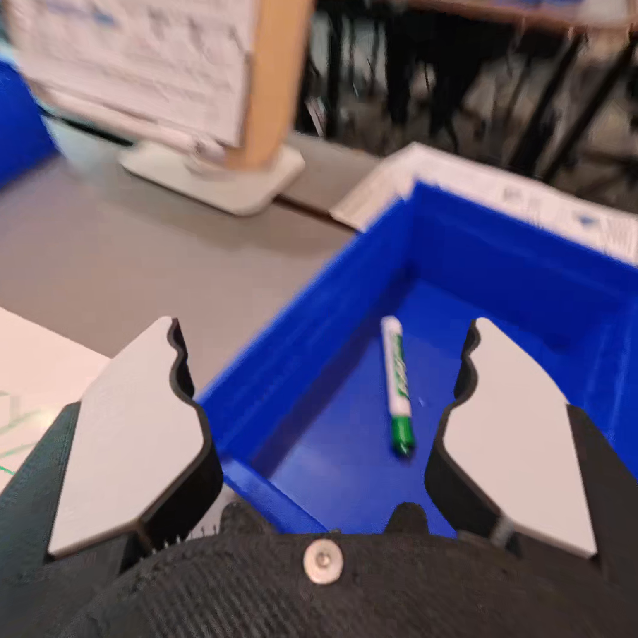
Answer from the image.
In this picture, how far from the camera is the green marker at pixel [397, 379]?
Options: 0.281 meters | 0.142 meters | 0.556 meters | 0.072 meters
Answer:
0.281 meters
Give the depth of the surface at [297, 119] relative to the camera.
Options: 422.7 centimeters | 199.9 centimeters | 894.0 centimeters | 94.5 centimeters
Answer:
199.9 centimeters
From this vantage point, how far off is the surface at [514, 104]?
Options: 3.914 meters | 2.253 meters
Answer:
2.253 meters
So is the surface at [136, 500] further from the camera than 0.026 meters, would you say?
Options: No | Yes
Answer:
Yes
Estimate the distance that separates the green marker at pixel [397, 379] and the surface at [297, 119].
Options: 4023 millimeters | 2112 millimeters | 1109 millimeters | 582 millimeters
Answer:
2112 millimeters
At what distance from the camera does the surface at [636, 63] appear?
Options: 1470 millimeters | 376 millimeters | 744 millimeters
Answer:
1470 millimeters
